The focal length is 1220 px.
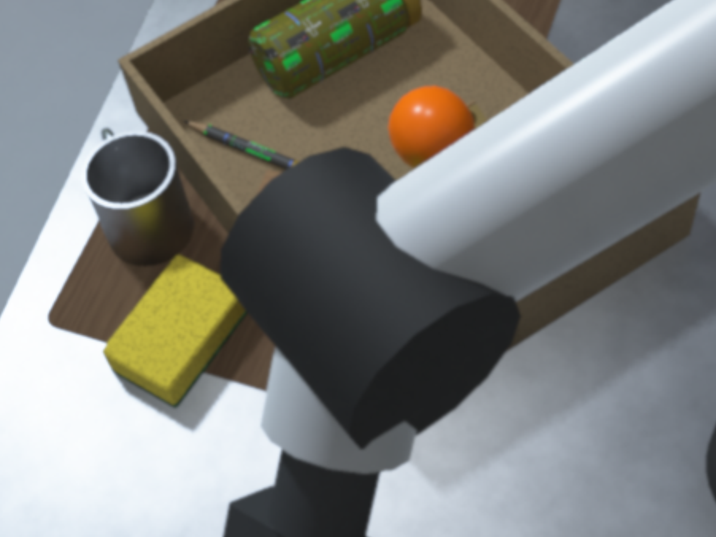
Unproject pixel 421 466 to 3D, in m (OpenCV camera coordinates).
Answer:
(0.047, 0.147, 0.924)

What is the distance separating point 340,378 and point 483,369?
0.083m

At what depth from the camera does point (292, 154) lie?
108.6cm

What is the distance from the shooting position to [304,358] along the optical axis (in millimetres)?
527

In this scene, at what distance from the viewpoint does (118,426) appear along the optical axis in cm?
95.9

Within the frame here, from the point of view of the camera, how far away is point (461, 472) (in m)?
0.919

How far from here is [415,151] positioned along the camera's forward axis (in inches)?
38.11

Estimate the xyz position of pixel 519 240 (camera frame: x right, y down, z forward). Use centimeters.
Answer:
(6.5, -1.1, 50.8)

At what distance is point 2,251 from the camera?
6.109ft

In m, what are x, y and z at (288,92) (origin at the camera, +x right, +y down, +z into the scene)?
(-0.062, -0.157, 1.089)

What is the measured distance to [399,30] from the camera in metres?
1.115

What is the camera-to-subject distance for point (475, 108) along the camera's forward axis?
1.076 meters

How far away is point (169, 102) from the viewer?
113.2 cm
